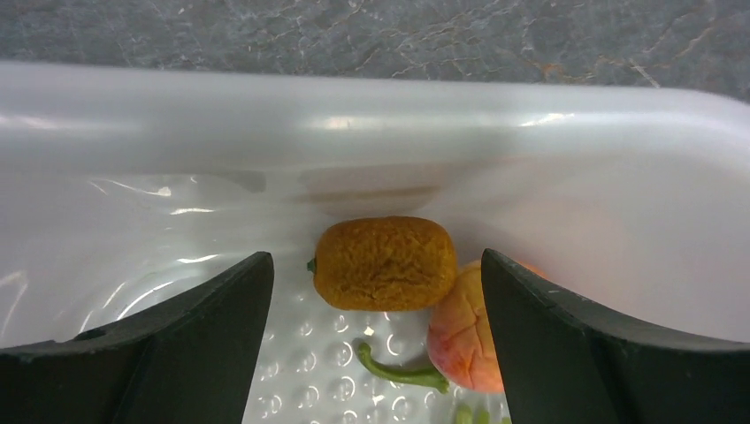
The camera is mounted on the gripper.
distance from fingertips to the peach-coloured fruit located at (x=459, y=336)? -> About 5.5cm
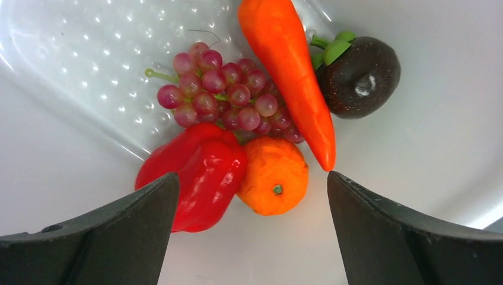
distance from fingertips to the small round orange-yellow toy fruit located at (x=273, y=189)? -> About 7.2cm
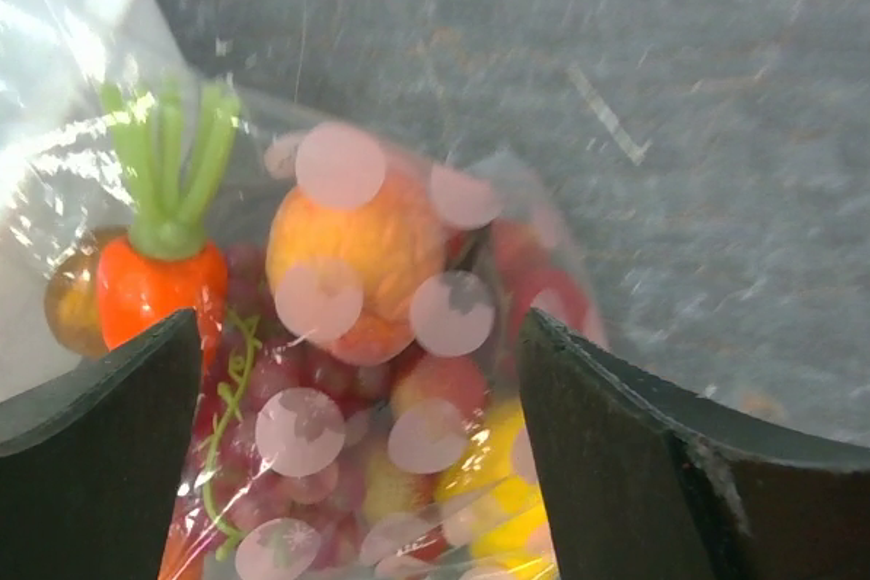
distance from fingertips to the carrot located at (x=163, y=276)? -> About 7.5cm
